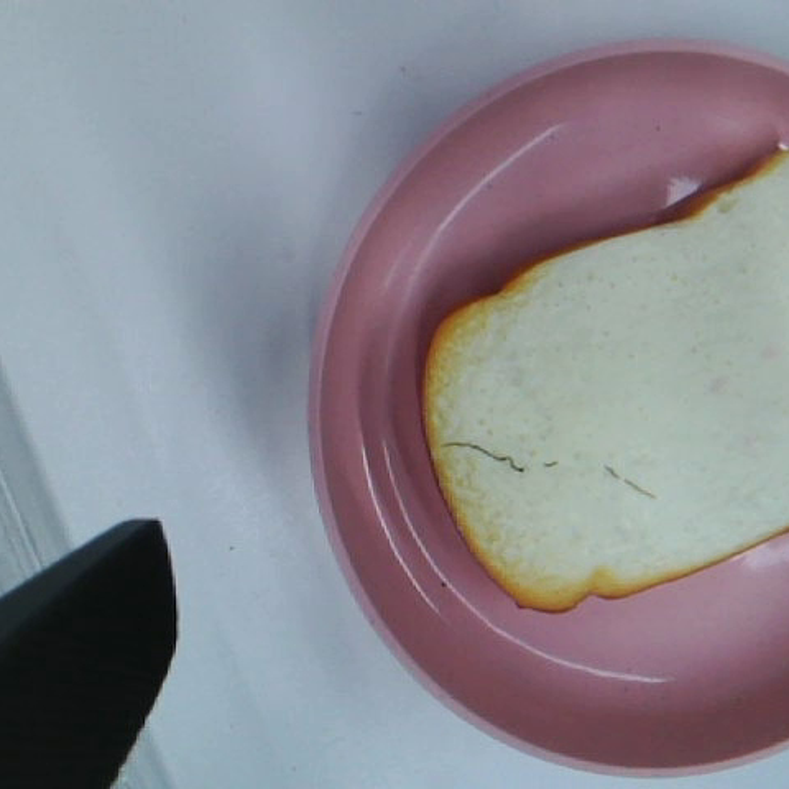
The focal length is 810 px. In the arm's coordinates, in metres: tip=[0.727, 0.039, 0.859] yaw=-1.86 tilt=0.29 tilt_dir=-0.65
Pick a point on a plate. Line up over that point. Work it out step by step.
Plate: at (687, 674)
Where the gripper would land: (439, 431)
Error right in the picture ≈ 0.084 m
Error up in the picture ≈ -0.082 m
Picture right, in the arm's axes = (cos(yaw), sin(yaw)) = (cos(-1.86), sin(-1.86)) = (-0.285, -0.958)
Picture up, in the arm's axes = (-sin(yaw), cos(yaw)) = (0.958, -0.285)
Move = error right × picture right + error up × picture up = 0.084 × (-0.285, -0.958) + (-0.082) × (0.958, -0.285) = (-0.102, -0.057) m
Goal = tip + move = (0.727, 0.039) + (-0.102, -0.057) = (0.625, -0.018) m
Length of the move = √((-0.102)² + (-0.057)²) = 0.117 m
Lined up before the move (within 0.02 m)? 0.117 ≥ 0.02, so no
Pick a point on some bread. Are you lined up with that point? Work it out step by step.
Bread: at (651, 406)
Where the gripper would land: (439, 431)
Error right in the picture ≈ 0.061 m
Error up in the picture ≈ 0.009 m
Picture right, in the arm's axes = (cos(yaw), sin(yaw)) = (cos(-1.86), sin(-1.86)) = (-0.285, -0.958)
Picture up, in the arm's axes = (-sin(yaw), cos(yaw)) = (0.958, -0.285)
Move = error right × picture right + error up × picture up = 0.061 × (-0.285, -0.958) + 0.009 × (0.958, -0.285) = (-0.009, -0.061) m
Goal = tip + move = (0.727, 0.039) + (-0.009, -0.061) = (0.718, -0.022) m
Length of the move = √((-0.009)² + (-0.061)²) = 0.062 m
Lined up (within 0.02 m)? 0.062 ≥ 0.02, so no
